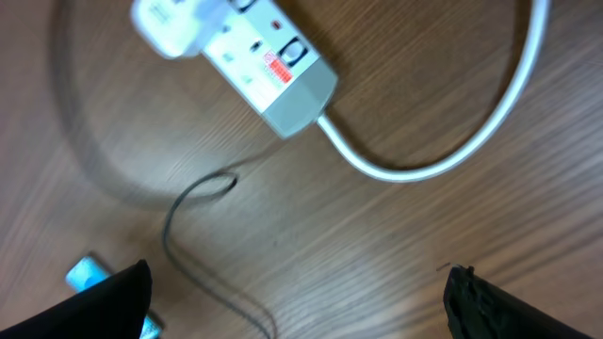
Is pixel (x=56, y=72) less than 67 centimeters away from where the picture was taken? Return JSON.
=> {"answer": true}
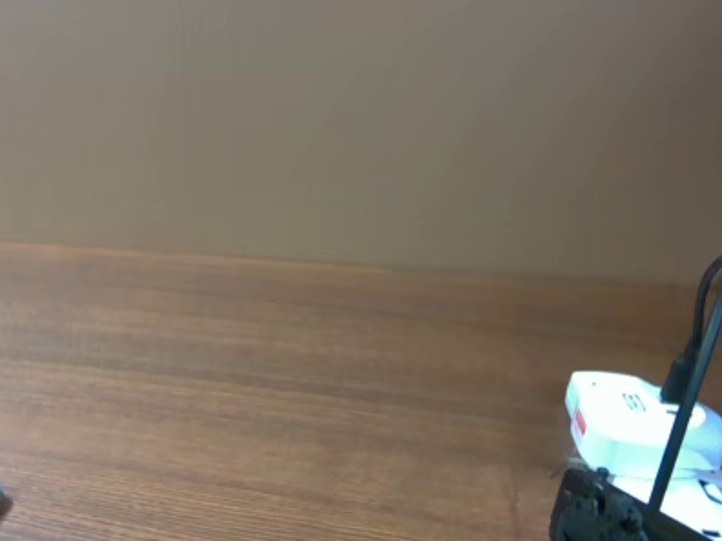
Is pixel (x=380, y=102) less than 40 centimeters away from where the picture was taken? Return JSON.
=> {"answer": false}
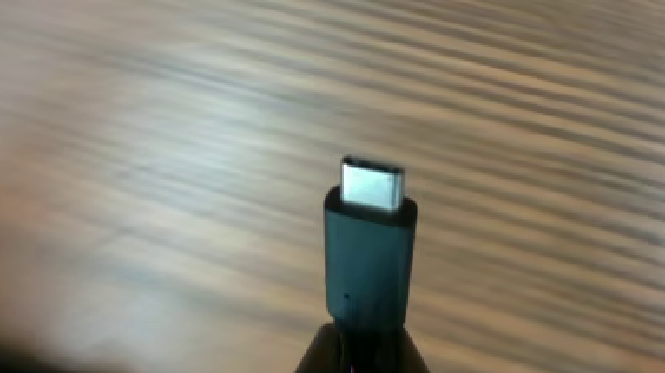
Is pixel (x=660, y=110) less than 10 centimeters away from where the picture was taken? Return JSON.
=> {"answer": false}
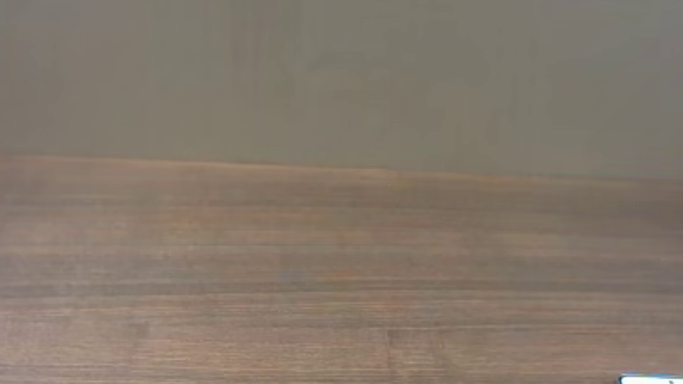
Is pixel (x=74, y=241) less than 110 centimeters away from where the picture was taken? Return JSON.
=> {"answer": true}
